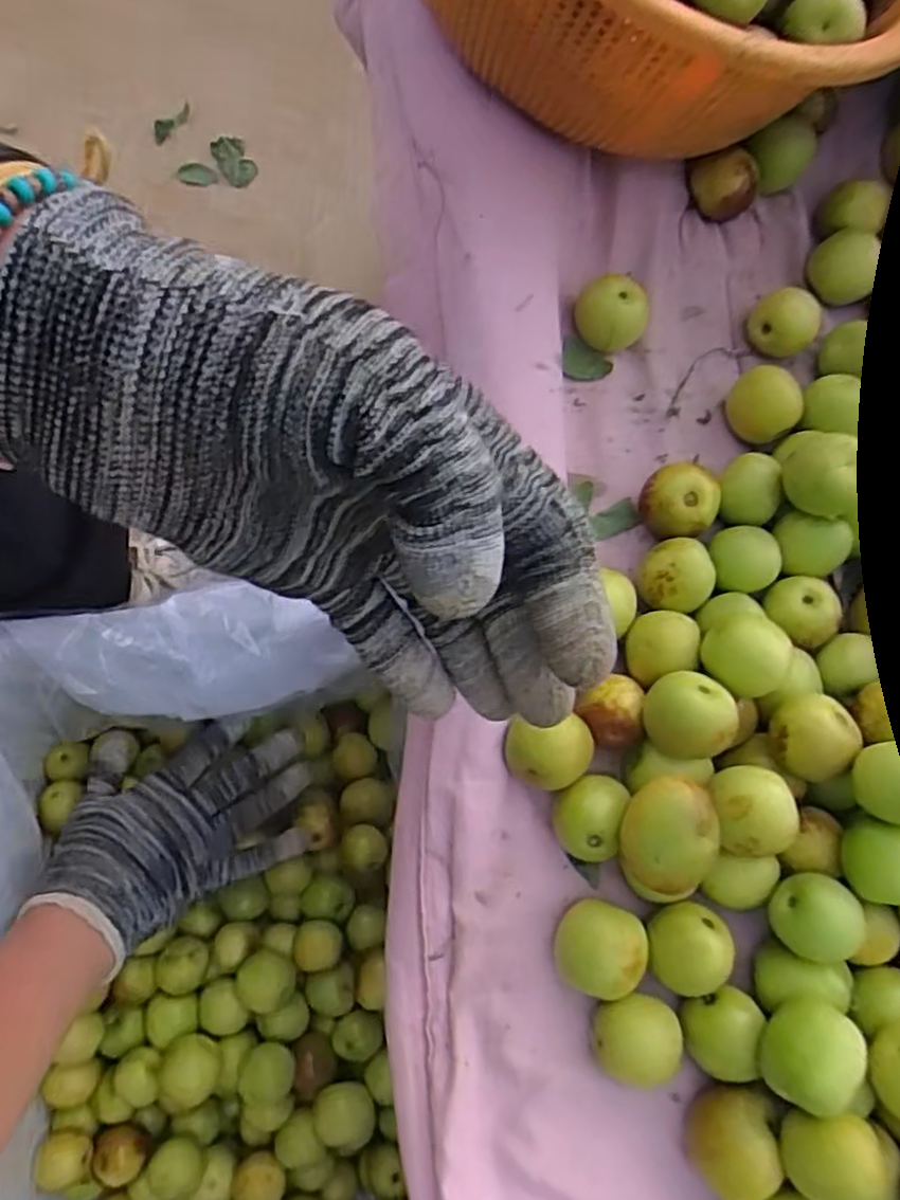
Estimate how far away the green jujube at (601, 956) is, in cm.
29.6
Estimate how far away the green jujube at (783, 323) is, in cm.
37.1
